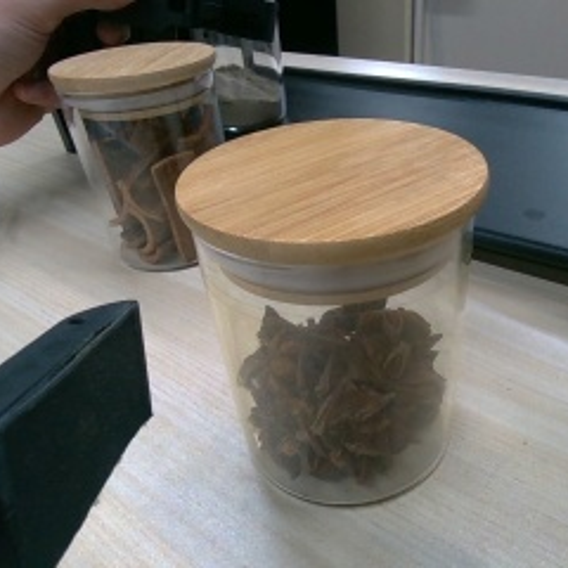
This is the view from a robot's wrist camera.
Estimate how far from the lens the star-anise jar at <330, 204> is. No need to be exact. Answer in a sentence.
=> The z-distance from the camera to the star-anise jar at <330, 204> is 99 millimeters.
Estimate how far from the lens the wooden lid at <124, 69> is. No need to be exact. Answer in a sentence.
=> The z-distance from the camera to the wooden lid at <124, 69> is 197 millimeters.
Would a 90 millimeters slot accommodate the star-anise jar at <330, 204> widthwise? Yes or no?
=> Yes
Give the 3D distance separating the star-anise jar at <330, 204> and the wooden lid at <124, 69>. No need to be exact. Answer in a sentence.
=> The distance of the star-anise jar at <330, 204> from the wooden lid at <124, 69> is about 144 millimeters.
